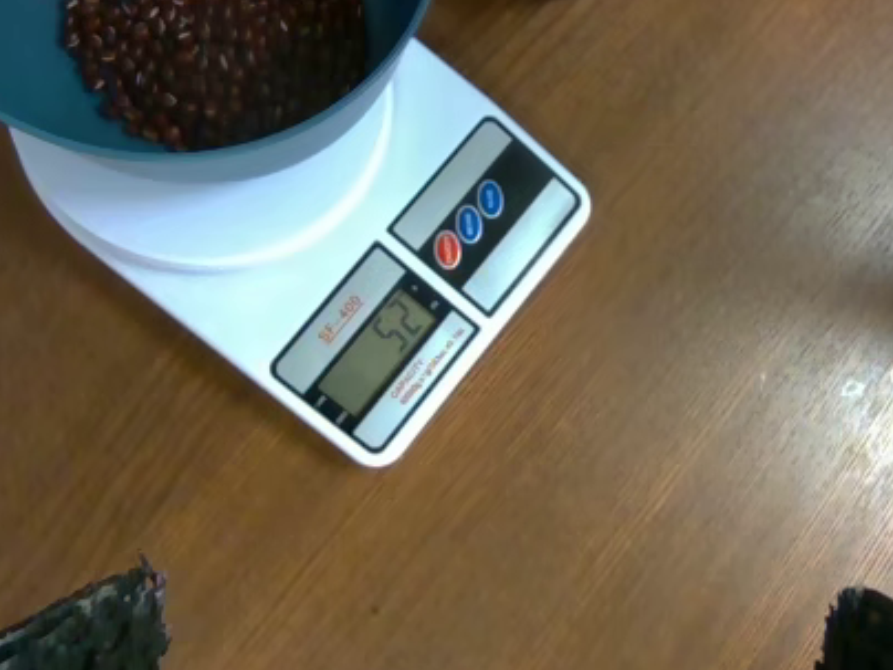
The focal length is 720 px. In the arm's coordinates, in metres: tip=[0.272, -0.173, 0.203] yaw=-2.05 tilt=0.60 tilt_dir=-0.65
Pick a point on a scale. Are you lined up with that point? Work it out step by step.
Scale: pixel (352, 266)
Where the gripper would land, going straight down: (444, 516)
Error right in the picture ≈ -0.040 m
Error up in the picture ≈ 0.100 m
Picture right, in the arm's axes = (cos(yaw), sin(yaw)) = (cos(-2.05), sin(-2.05)) = (-0.461, -0.887)
Picture up, in the arm's axes = (-sin(yaw), cos(yaw)) = (0.887, -0.461)
Move = error right × picture right + error up × picture up = -0.040 × (-0.461, -0.887) + 0.100 × (0.887, -0.461) = (0.107, -0.011) m
Target = tip + move = (0.272, -0.173) + (0.107, -0.011) = (0.379, -0.184) m
Distance to move = √(0.107² + (-0.011)²) = 0.108 m
Lined up (within 0.02 m)? 0.108 ≥ 0.02, so no
